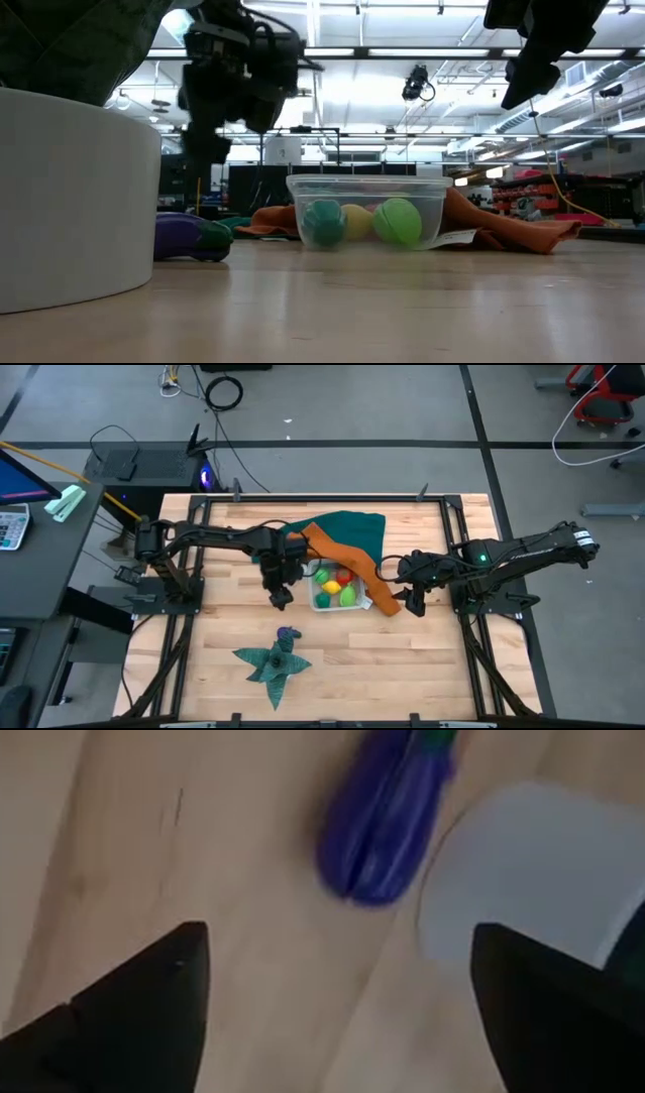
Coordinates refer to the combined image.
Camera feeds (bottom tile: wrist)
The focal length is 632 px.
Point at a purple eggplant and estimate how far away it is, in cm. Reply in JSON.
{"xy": [389, 812], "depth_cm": 19.1}
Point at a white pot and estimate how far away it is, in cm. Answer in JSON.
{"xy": [564, 872], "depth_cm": 21.5}
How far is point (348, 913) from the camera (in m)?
0.24
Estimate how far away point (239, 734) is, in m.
0.18
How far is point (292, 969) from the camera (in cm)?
23.3
